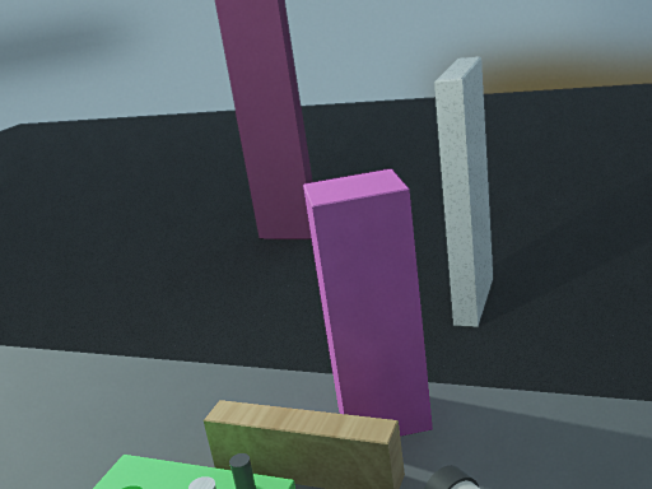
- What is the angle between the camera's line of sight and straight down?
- approx. 68 deg
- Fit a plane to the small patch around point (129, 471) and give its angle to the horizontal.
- approx. 0 deg
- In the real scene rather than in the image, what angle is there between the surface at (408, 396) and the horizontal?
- approx. 90 deg
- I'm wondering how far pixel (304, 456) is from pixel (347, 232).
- approx. 6 in
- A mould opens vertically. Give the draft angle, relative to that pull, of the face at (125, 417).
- approx. 90 deg
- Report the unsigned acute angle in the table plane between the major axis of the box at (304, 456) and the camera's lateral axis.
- approx. 21 deg
